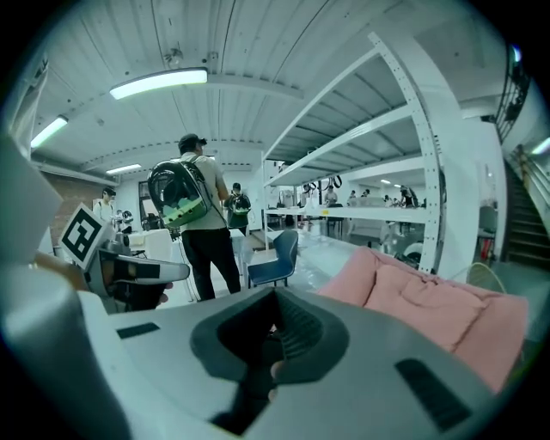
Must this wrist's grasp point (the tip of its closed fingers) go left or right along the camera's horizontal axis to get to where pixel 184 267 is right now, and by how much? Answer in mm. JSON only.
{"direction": "left", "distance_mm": 129}

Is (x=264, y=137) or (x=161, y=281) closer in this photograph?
(x=161, y=281)

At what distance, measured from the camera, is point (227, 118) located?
1.99 meters

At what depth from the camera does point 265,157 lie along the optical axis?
1.84m

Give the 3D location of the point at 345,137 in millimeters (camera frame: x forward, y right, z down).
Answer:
(587, 381, -462)

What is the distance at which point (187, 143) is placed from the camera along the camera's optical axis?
0.83m

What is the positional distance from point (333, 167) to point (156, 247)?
3.00 m

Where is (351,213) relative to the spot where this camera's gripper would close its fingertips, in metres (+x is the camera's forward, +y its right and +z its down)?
(0.524, 0.403, -0.094)

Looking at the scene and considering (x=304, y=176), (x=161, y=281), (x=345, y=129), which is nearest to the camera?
(x=161, y=281)

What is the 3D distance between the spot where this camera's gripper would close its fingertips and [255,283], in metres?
1.08

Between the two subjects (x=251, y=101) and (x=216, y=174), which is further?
(x=251, y=101)

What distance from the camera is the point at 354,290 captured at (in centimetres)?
40.6

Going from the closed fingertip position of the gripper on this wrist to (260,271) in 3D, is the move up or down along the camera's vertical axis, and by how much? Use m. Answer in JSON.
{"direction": "down", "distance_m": 0.455}

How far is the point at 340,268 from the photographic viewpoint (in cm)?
82.3

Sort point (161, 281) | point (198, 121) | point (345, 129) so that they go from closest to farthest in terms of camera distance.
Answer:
point (161, 281) → point (345, 129) → point (198, 121)

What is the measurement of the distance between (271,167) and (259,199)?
4.958 feet

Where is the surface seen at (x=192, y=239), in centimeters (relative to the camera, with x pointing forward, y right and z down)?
(87.7, -63.9, 13.7)

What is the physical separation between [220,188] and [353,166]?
1.26 metres

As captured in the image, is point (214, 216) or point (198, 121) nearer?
point (214, 216)

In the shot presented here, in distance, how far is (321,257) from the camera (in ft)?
3.38

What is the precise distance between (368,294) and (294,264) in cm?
79.7

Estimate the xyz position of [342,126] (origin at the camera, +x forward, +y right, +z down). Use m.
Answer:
(1.055, 0.668, -0.957)

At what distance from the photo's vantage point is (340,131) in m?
1.13

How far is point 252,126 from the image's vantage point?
2392mm

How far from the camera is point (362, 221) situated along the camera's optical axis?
1489 millimetres

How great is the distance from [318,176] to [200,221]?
1.40m

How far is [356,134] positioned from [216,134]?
305.7 centimetres
